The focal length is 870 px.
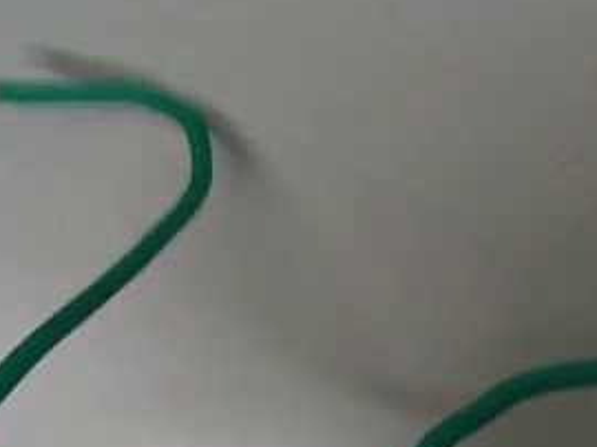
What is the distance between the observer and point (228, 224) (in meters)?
0.13

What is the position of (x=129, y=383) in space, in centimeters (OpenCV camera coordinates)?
(-2.6, 2.5, 13.9)

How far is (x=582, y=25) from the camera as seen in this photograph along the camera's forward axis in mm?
107

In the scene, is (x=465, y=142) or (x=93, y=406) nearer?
(x=465, y=142)

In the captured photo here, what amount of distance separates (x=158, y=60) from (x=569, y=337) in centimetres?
7.1

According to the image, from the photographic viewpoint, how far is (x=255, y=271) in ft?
0.42

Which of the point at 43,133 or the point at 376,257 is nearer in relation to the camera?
the point at 376,257

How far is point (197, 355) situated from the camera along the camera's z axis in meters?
0.13

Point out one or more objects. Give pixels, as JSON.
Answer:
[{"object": "loose green cable", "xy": [465, 428]}]

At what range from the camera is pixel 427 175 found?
116 mm

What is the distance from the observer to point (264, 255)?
5.03 inches

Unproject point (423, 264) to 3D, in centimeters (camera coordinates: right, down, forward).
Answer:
(1.7, 0.6, 11.7)

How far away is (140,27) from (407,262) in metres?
0.05

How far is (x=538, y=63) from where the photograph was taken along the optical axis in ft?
0.36

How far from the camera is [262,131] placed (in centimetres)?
12.7
